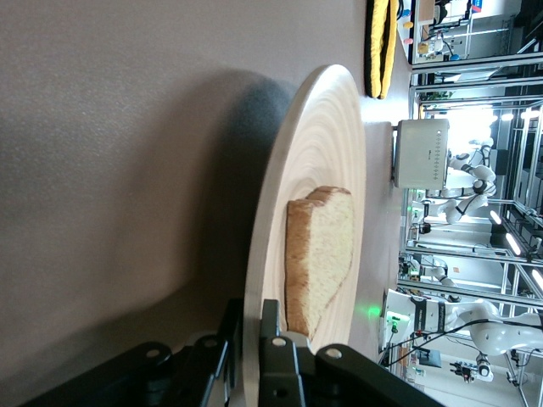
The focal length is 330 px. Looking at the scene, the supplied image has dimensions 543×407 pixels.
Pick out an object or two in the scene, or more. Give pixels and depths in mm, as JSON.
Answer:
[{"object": "plate", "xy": [314, 143], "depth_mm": 268}, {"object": "toast", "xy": [327, 246], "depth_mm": 282}]

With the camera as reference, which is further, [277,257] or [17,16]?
[277,257]

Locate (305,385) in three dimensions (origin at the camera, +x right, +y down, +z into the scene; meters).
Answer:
(0.010, 0.059, 0.108)

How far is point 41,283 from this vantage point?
0.108 m

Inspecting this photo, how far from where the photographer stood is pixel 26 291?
4.07 inches

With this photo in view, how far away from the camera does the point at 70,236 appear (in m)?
0.116

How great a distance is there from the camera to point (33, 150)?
103 mm

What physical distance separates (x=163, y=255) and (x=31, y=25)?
0.100 m

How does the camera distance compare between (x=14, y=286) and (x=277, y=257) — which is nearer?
(x=14, y=286)

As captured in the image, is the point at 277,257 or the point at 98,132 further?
the point at 277,257

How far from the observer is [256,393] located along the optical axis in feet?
0.483

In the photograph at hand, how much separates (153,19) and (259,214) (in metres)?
0.098

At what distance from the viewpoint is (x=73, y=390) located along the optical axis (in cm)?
9.4

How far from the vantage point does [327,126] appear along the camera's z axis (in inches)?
10.92

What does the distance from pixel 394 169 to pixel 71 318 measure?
121.3 centimetres

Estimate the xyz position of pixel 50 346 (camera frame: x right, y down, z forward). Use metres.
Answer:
(-0.076, 0.048, 0.111)

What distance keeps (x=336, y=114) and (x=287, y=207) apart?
0.316ft

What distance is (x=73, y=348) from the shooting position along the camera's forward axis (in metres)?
0.119
